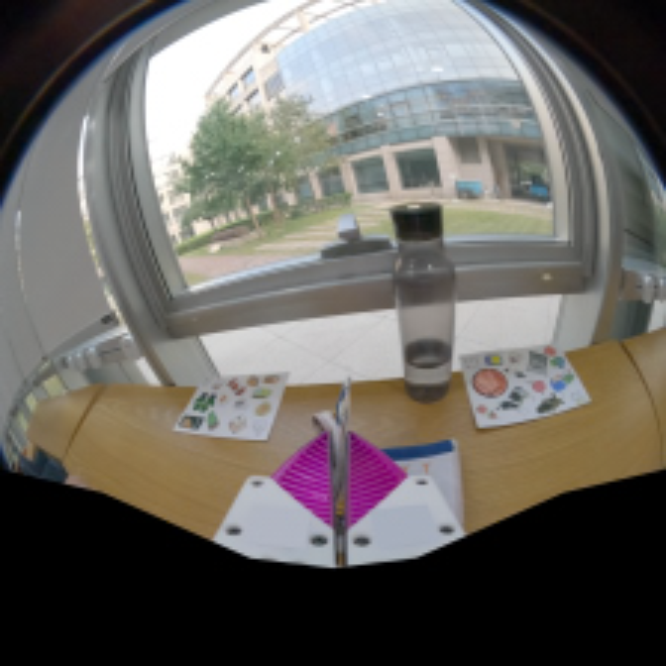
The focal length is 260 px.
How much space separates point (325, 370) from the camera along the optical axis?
2080mm

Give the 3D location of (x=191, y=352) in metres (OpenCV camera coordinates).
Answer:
(-0.362, 0.051, 0.593)

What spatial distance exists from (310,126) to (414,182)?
0.620 ft

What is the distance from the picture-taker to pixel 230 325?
1.545ft

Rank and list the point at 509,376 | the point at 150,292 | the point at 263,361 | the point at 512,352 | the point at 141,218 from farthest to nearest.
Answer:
the point at 263,361
the point at 150,292
the point at 141,218
the point at 512,352
the point at 509,376

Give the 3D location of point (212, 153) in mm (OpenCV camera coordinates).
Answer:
(-222, -328, 351)

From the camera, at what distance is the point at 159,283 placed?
45.4cm

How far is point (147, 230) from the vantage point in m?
0.40

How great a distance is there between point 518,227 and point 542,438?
1.097ft

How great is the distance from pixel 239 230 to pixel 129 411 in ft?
1.65

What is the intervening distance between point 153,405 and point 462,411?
1.980 ft

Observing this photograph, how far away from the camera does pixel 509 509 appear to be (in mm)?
169

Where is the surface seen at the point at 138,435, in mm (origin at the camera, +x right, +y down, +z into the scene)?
(-404, 214, 387)

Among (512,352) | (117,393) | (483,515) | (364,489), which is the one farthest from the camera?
(117,393)

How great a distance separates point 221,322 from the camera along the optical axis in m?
0.47

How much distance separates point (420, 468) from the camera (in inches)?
9.61

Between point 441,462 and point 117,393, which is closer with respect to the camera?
point 441,462

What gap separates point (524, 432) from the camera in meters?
0.24

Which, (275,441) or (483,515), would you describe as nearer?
(483,515)

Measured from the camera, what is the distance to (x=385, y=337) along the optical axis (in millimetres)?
2266

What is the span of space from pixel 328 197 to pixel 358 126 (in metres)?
0.13

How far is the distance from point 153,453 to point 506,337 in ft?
7.05

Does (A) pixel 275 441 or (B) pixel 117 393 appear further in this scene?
(B) pixel 117 393
